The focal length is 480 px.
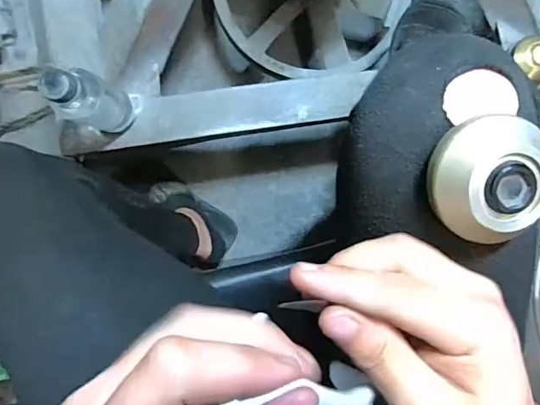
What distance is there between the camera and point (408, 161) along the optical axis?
0.24 m

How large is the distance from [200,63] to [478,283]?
2.621ft

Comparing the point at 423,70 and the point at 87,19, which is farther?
the point at 87,19

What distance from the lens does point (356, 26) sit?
0.75 metres

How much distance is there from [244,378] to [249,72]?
81.7 cm

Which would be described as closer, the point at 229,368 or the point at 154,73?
the point at 229,368

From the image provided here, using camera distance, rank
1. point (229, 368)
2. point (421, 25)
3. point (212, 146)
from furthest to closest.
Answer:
point (212, 146)
point (421, 25)
point (229, 368)

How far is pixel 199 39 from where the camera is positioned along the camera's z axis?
0.90 metres

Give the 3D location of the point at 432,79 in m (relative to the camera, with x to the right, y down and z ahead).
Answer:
(0.085, -0.064, 0.236)

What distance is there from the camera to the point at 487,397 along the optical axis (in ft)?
0.66

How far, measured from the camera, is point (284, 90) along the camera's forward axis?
631mm

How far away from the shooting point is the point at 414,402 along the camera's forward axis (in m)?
0.20

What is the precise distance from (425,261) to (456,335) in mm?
35

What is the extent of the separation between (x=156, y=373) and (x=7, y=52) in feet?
2.39

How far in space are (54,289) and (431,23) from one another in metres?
0.52

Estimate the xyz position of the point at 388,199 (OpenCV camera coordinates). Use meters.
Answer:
(0.066, -0.002, 0.259)

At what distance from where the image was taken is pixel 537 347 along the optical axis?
94.0cm

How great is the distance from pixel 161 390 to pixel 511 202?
0.17 meters

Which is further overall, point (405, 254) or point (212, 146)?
point (212, 146)

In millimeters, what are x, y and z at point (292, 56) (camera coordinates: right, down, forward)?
(46, -293, 934)

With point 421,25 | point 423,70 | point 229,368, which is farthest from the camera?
point 421,25

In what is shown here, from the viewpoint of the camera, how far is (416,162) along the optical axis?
241 millimetres

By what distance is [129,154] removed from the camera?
87.7 cm
